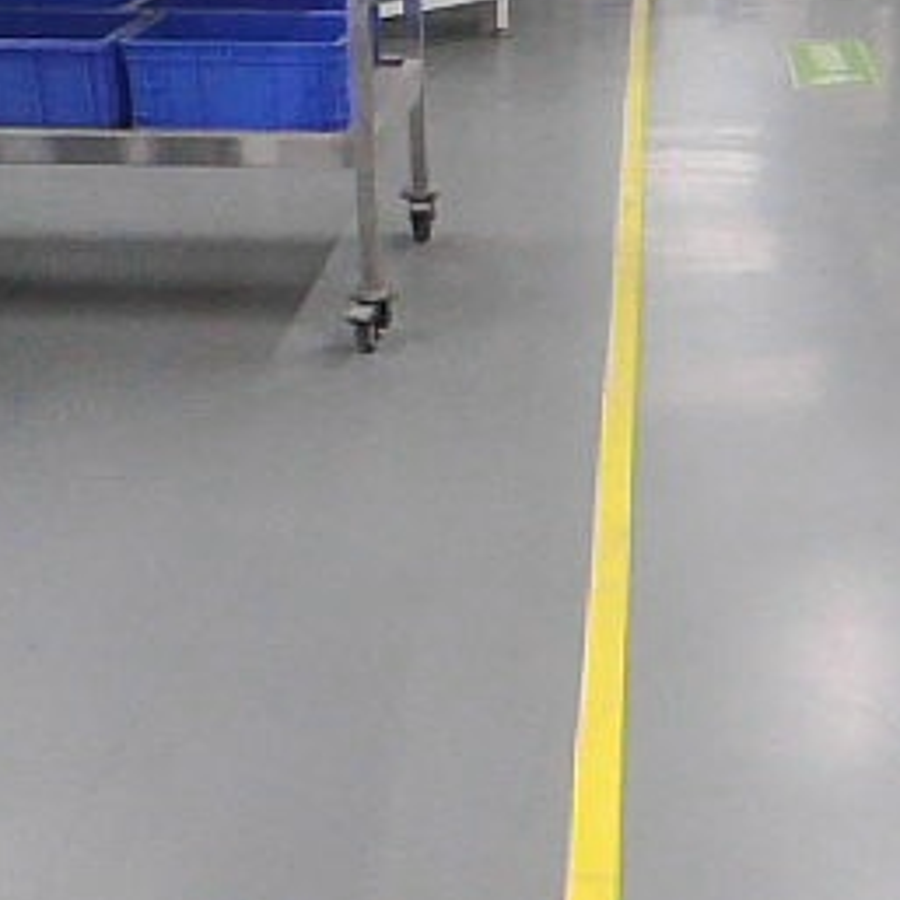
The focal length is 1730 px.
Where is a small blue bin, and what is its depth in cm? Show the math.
Pixel: (250, 71)
Edge pixels: (127, 68), (351, 73)
Span in pixels = √((351 − 127)² + (73 − 68)²) = 224 px
Actual span ≈ 41.6 cm
Distance from the camera = focal length × actual span ÷ span in pixels = 1730 × 41.6 ÷ 224 = 321.3 cm
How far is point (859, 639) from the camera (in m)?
2.302
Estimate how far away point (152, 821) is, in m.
1.944
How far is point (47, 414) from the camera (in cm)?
300.0
